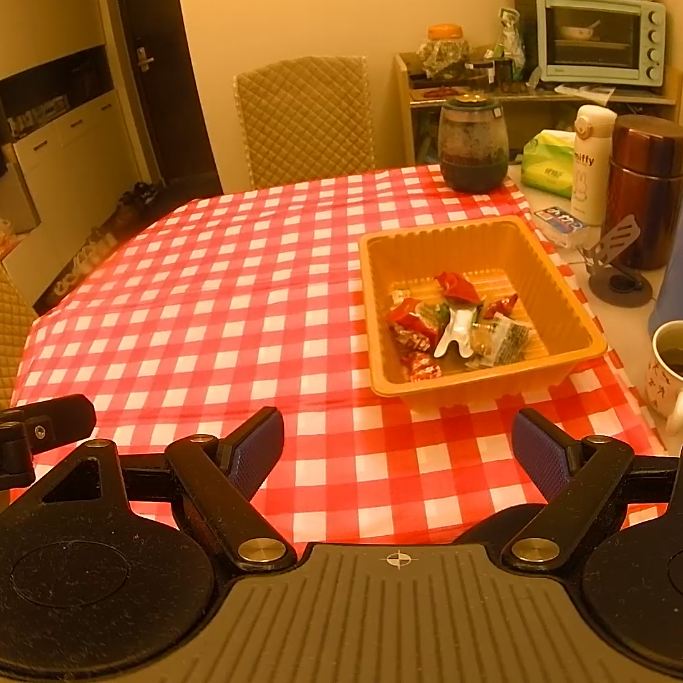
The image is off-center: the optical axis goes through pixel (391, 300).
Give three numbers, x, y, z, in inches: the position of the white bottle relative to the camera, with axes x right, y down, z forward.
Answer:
[11.3, -10.3, 23.4]
